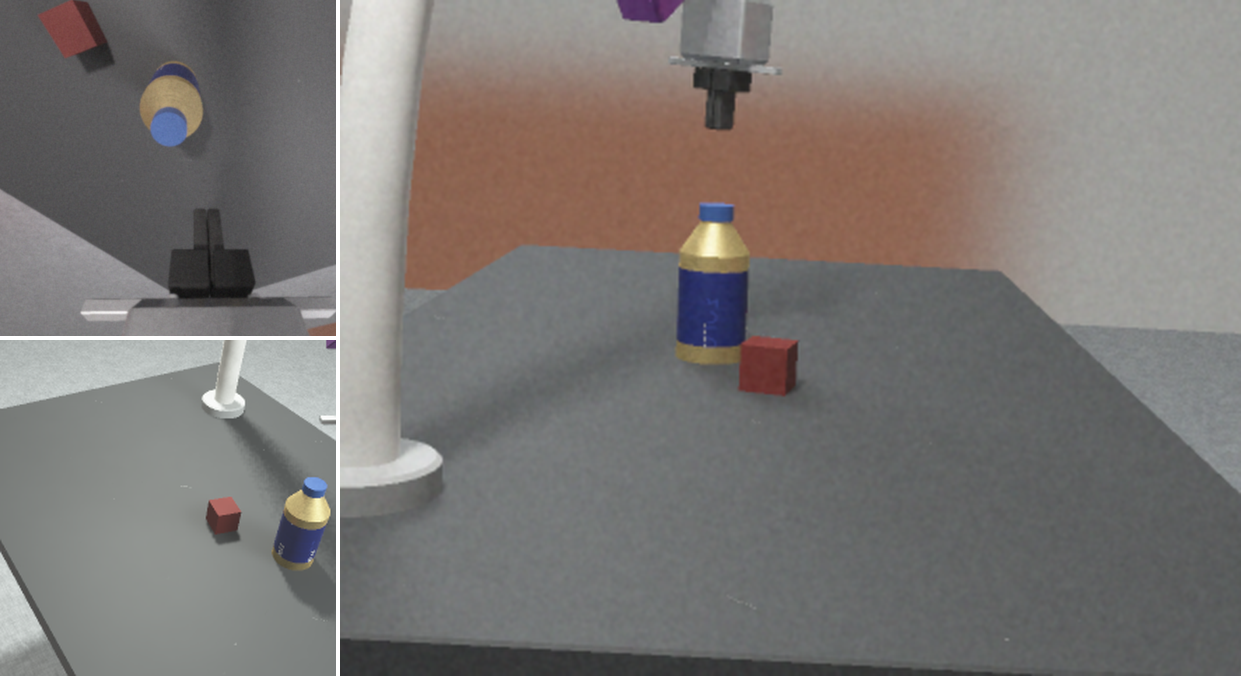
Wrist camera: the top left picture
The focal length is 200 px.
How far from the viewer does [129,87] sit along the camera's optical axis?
28.8 centimetres

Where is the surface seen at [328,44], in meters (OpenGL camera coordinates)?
(0.202, 0.154, -0.230)

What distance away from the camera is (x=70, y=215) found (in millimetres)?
446

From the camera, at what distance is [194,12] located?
233mm

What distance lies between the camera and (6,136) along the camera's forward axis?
350mm

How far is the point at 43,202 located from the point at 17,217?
4.844 feet

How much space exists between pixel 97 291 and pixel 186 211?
235.8cm

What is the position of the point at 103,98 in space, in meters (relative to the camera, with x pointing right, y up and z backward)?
(-0.082, 0.093, -0.301)

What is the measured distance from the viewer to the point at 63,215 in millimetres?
449

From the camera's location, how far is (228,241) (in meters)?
0.473

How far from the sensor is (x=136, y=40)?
0.840 ft

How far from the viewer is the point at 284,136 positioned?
11.97 inches

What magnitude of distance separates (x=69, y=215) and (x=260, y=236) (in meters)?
0.421

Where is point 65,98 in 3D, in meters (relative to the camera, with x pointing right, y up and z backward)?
(-0.132, 0.092, -0.307)

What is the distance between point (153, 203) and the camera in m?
0.413
